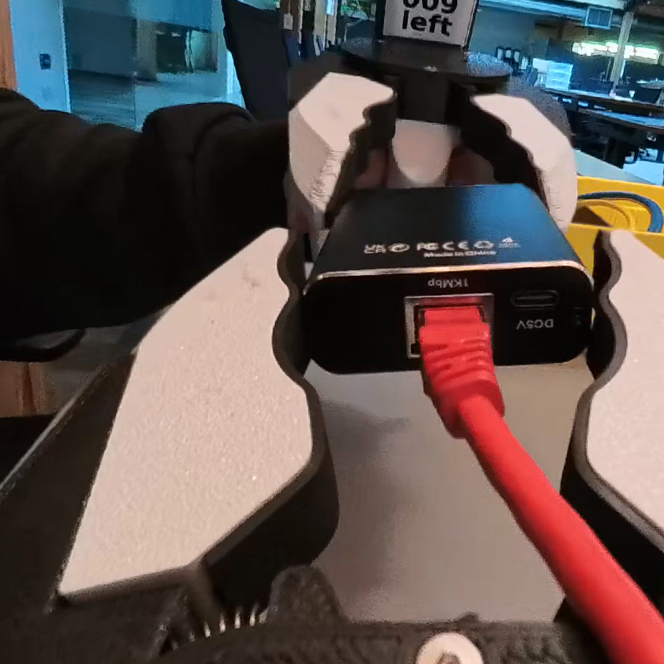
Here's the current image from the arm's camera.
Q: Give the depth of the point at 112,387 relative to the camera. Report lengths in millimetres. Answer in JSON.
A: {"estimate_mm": 93}
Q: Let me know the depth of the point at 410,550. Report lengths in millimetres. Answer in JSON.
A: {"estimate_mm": 248}
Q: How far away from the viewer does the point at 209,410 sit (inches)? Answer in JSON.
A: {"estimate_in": 3.4}
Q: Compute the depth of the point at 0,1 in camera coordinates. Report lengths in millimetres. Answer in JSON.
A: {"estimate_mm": 804}
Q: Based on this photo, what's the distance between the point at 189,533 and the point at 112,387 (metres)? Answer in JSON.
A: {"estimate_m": 0.030}
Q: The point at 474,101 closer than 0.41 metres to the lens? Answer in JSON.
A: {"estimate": true}
